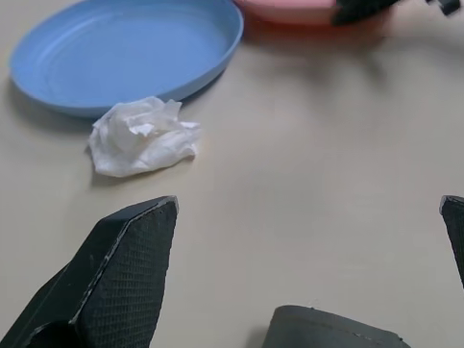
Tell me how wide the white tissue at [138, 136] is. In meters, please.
0.045

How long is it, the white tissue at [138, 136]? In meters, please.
0.075

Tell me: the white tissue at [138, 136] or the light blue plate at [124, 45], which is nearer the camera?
white tissue

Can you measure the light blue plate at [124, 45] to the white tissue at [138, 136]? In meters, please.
0.161

